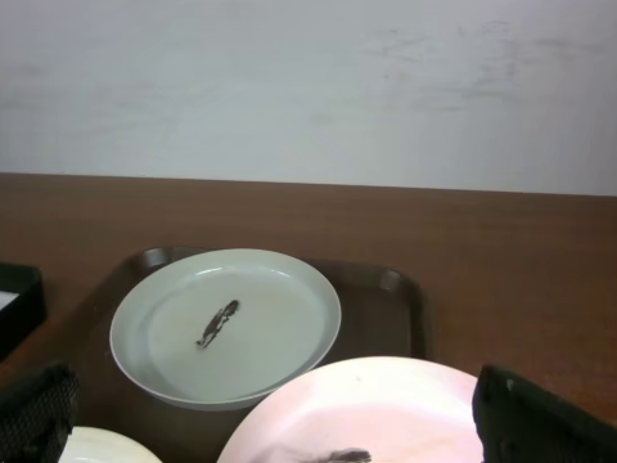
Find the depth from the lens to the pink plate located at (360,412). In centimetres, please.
28.4 centimetres

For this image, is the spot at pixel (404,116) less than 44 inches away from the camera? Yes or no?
yes

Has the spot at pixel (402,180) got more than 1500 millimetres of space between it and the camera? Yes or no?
no

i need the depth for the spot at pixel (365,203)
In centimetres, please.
58.4 centimetres

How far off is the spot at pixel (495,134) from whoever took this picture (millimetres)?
583 millimetres

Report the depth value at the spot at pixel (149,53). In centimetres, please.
58.3 centimetres

